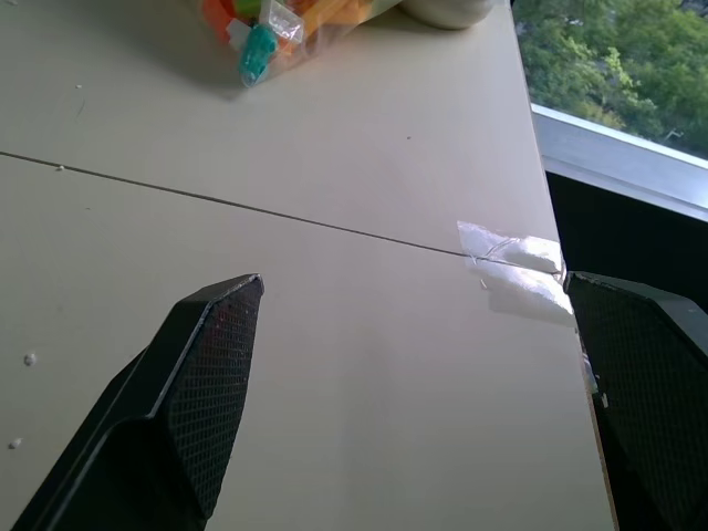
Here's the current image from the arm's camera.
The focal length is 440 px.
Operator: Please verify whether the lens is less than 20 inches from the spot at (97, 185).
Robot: yes
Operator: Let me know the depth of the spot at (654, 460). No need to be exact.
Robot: 3 inches
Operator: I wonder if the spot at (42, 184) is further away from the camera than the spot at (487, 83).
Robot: no
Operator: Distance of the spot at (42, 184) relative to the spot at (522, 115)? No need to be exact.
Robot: 13 inches
